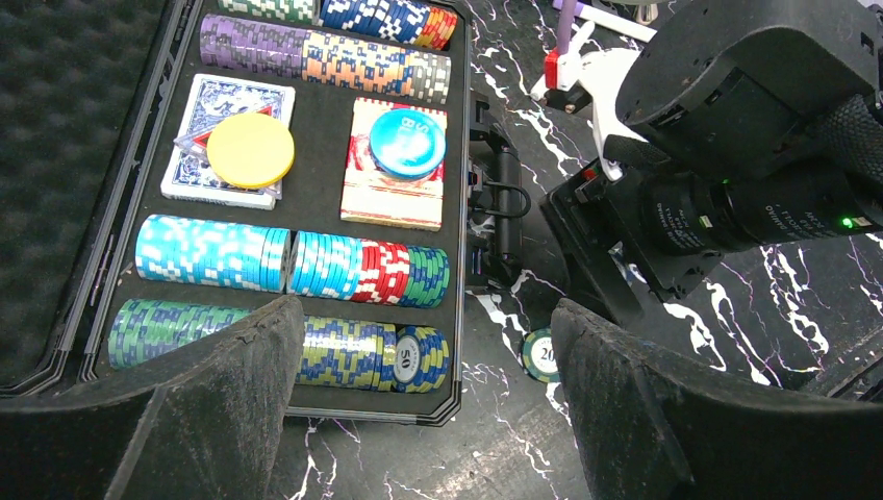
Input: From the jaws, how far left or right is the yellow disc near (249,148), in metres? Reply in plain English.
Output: The left/right displacement of the yellow disc near (249,148) relative to the tool tip is 0.108 metres to the left.
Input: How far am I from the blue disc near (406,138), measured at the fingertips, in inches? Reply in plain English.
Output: Distance from the claw tips to the blue disc near (406,138) is estimated at 6.7 inches.
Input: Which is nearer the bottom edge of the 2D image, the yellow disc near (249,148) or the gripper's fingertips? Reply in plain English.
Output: The gripper's fingertips are closer to the bottom edge than the yellow disc near (249,148).
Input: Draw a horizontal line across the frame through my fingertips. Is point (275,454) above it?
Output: No.
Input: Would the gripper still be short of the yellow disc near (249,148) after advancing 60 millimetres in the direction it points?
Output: Yes
